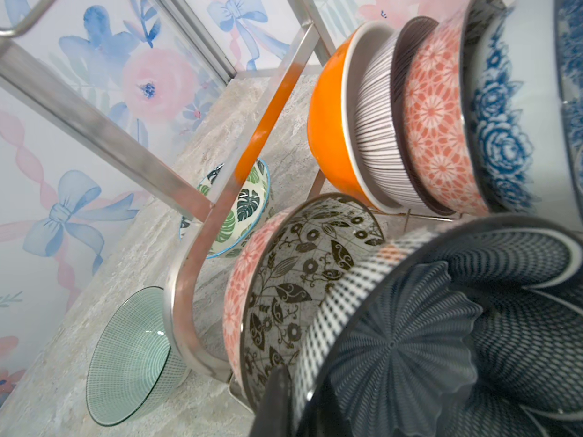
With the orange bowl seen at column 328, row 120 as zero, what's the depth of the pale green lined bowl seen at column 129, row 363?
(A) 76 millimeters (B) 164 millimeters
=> (B) 164 millimeters
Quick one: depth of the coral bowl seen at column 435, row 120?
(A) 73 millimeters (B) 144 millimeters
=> (B) 144 millimeters
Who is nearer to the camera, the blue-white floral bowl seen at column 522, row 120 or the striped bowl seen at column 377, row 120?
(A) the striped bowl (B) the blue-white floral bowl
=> (B) the blue-white floral bowl
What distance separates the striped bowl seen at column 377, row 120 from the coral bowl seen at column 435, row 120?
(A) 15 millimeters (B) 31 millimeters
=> (B) 31 millimeters
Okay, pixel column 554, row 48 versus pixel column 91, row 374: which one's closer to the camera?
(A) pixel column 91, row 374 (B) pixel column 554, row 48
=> (B) pixel column 554, row 48
